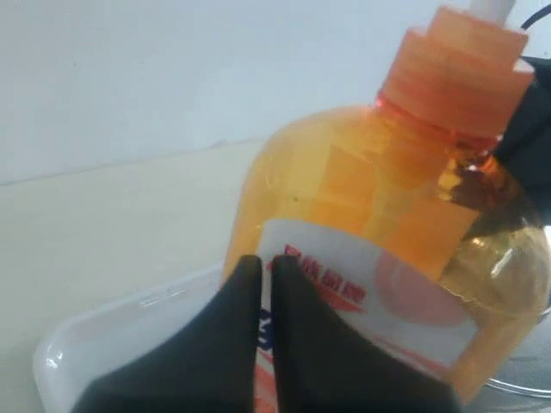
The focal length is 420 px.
**Estimate the camera's range to the surface at column 419, row 42. No need to be exact.**
approx. 111mm

**delta depth the surface at column 292, row 104 vs the surface at column 186, row 242? No need to be exact.**
approx. 187mm

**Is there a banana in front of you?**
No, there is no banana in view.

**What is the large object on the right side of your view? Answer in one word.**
Bottle

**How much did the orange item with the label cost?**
I can't tell its price from what I see.

**Which is more close to camera, the surface at column 331, row 58 or the white tray seen at column 102, row 335?**
the white tray seen at column 102, row 335

